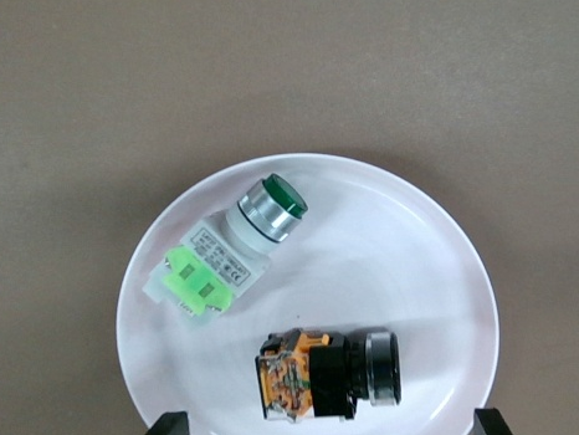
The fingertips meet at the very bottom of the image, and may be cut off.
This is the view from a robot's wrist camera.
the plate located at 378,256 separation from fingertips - 96 millimeters
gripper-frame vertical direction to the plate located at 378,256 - up
